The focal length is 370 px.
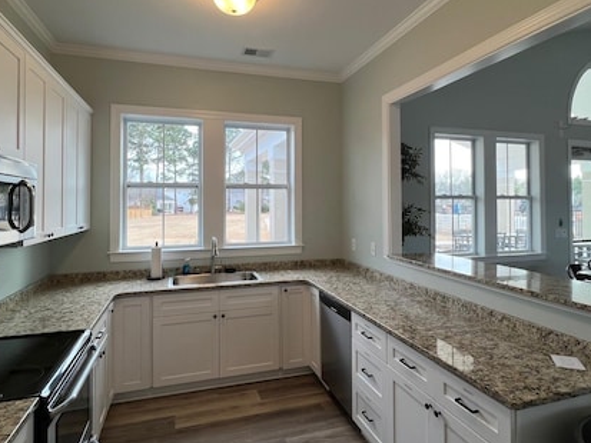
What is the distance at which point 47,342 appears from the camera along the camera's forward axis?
74.6 inches

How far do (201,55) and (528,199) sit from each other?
4.20 meters

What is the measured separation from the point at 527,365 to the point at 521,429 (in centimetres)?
34

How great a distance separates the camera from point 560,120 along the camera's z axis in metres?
4.55

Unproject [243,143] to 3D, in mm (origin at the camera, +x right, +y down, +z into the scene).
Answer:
(-537, -833, 3843)

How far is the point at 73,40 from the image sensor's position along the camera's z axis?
10.1 feet

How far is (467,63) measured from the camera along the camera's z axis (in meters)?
2.13

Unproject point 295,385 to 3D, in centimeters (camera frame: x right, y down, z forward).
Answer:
(0, 137, 322)

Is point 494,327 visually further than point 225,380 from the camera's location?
No

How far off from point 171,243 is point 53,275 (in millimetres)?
983

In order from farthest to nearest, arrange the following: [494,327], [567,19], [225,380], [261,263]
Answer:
1. [261,263]
2. [225,380]
3. [494,327]
4. [567,19]

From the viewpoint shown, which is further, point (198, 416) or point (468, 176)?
point (468, 176)

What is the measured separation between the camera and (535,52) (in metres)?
4.36

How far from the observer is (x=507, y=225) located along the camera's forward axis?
180 inches

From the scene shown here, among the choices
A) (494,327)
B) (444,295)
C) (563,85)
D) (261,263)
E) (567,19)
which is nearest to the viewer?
(567,19)

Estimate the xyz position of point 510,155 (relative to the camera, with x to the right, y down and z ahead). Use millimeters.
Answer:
(2698, -853, 4552)

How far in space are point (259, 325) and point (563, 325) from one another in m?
2.18

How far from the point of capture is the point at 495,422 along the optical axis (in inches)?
54.0

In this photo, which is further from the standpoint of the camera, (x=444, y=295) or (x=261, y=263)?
(x=261, y=263)

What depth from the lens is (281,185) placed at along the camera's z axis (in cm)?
397

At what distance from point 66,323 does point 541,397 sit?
7.63ft

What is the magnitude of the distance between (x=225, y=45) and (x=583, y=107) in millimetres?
4678

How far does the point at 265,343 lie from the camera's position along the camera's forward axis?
323 cm
